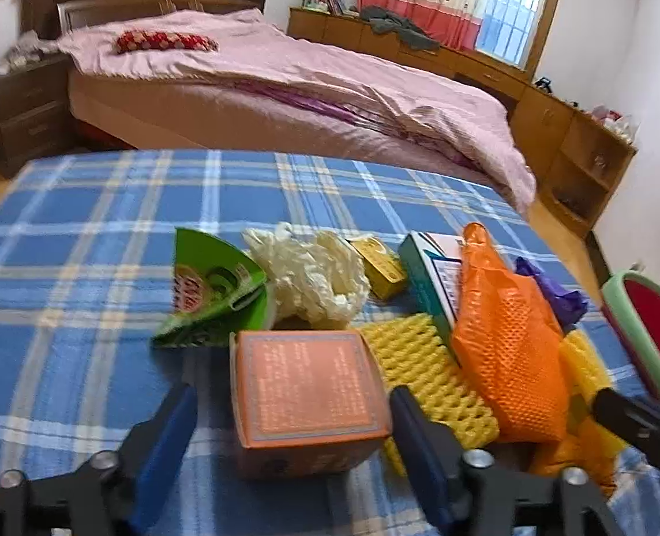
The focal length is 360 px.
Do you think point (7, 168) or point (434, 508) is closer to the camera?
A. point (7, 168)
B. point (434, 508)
B
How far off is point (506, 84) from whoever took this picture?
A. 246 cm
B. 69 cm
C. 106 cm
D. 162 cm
A
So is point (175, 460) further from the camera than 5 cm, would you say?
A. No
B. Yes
B
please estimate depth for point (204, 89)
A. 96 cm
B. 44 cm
A
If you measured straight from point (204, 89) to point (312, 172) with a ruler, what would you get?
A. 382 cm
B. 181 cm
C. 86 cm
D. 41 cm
C
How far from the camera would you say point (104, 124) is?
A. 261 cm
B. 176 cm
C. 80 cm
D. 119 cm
D
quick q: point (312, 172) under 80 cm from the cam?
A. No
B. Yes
B
